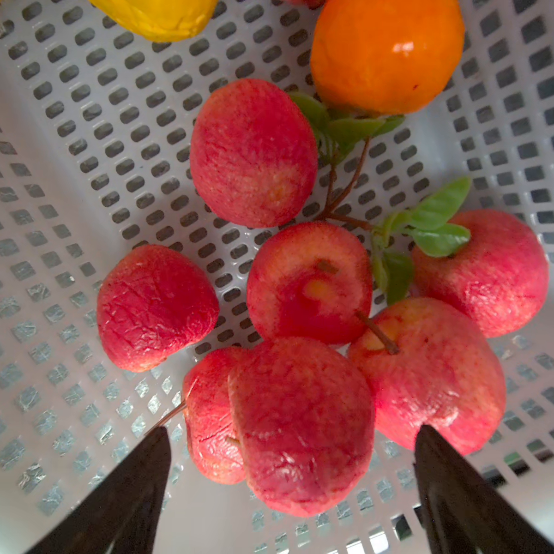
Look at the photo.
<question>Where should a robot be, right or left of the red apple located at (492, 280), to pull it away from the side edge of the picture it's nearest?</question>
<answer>left</answer>
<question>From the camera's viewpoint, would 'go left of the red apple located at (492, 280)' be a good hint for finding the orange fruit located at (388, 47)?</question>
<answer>yes</answer>
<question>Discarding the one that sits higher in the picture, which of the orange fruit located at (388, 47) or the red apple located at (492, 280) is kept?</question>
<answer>the red apple</answer>
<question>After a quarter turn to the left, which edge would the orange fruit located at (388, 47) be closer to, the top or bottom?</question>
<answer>top</answer>
